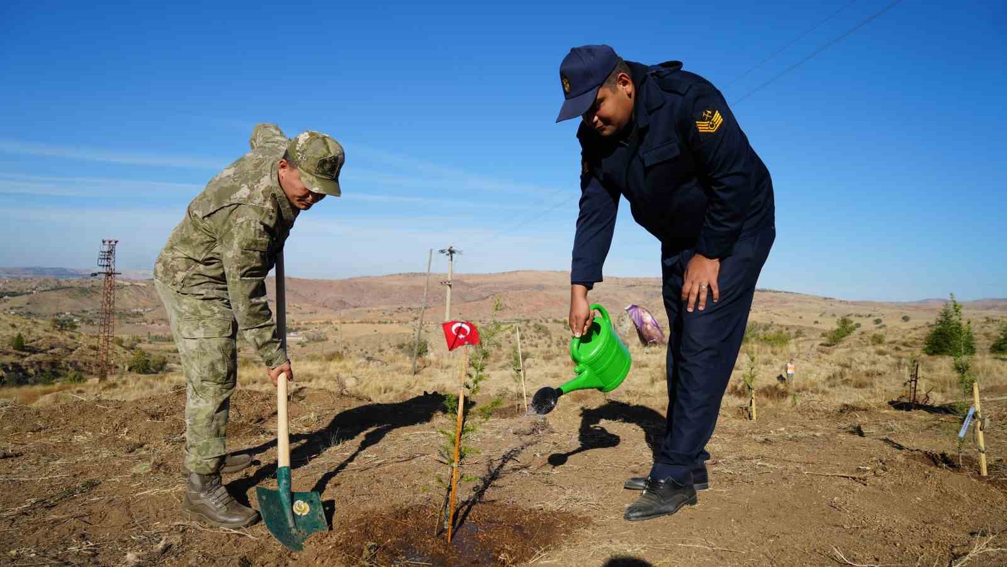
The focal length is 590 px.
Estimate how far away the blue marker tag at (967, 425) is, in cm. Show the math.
Edges: (974, 406), (959, 439)
Physical span ≈ 24.6 cm
Apparent span = √((974 − 959)² + (439 − 406)²) = 36 px
Depth = focal length × physical span ÷ apparent span = 590 × 24.6 ÷ 36 = 403.2 cm
